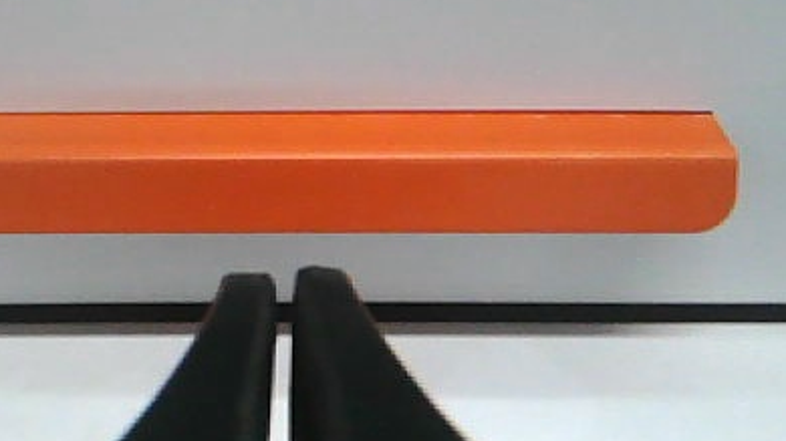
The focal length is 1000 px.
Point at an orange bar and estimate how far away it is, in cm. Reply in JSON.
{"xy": [190, 170], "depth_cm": 23.1}
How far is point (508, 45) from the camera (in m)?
0.24
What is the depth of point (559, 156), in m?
0.23
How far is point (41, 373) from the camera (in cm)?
25.4
